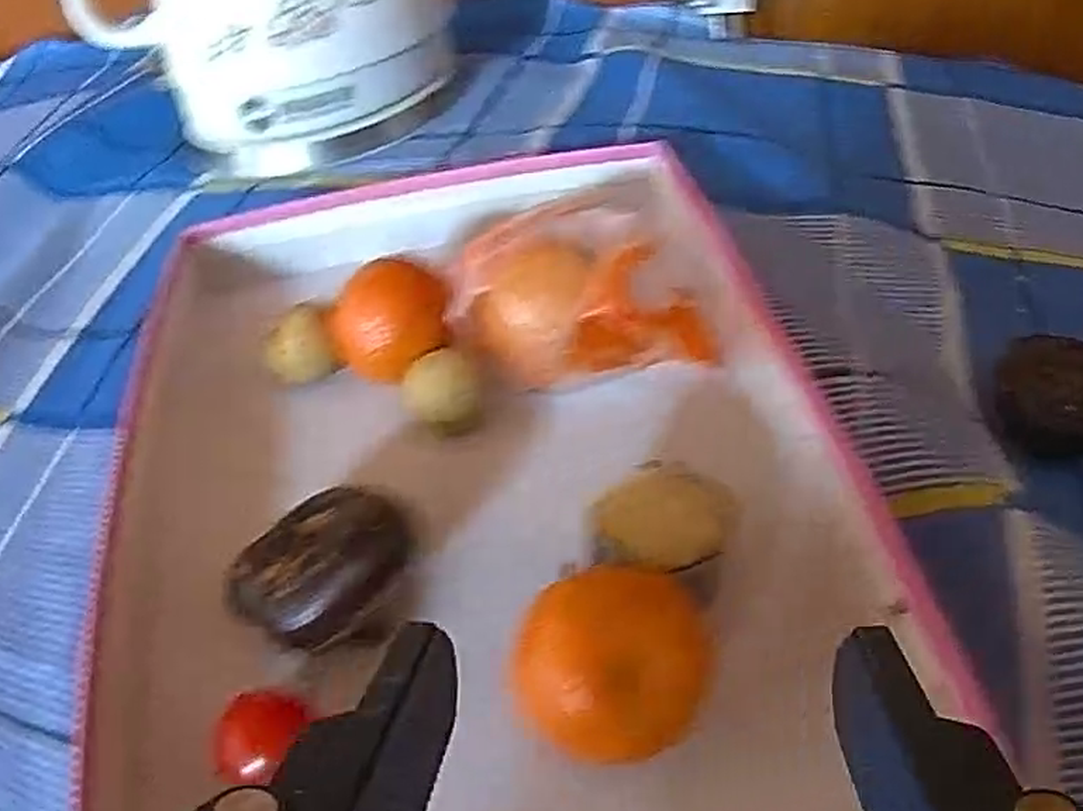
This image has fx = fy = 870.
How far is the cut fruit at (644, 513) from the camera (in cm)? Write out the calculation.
Actual size ≈ 3.2 cm
Endpoints: (596, 504), (730, 530)
Apparent size = √((730 - 596)² + (530 - 504)²) = 136 px
Distance = focal length × actual size / apparent size = 870 × 3.2 / 136 = 20.5 cm
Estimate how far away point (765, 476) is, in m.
0.24
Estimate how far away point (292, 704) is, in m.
0.17
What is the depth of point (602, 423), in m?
0.26
